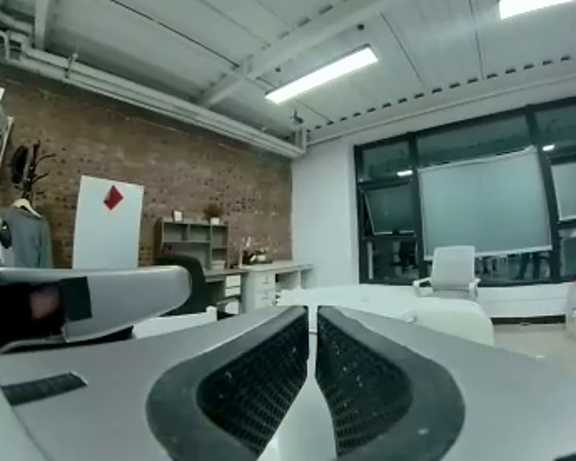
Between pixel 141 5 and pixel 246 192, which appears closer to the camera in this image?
pixel 141 5

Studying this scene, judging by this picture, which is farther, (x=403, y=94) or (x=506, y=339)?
(x=403, y=94)

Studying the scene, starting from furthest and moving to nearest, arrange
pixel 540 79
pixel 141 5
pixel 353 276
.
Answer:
pixel 353 276, pixel 540 79, pixel 141 5

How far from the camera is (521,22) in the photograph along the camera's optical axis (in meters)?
1.185

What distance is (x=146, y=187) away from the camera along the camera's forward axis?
255.6cm

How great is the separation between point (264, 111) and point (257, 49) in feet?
4.129

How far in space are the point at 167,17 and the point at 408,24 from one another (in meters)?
2.084

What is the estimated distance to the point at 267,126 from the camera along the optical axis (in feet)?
12.389

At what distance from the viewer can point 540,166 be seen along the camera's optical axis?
6.838 feet

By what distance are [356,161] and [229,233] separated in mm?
2194

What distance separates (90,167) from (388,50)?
3.158 meters

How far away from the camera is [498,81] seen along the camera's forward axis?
203.0 cm

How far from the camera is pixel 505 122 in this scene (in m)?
2.322

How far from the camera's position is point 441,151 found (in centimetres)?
291.8

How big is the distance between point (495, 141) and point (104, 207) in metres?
4.219

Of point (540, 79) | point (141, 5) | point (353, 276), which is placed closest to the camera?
point (141, 5)

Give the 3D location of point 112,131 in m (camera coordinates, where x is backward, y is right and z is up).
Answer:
(-2.249, -1.866, 0.960)

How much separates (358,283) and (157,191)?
2.848 metres

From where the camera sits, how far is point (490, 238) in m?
2.551

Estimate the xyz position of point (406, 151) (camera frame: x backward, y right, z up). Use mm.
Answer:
(-3254, 1712, 1112)

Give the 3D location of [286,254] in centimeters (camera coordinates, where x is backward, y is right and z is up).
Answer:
(-411.1, -2.9, -39.3)

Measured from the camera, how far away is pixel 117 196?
183.7 centimetres

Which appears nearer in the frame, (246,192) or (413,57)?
(413,57)
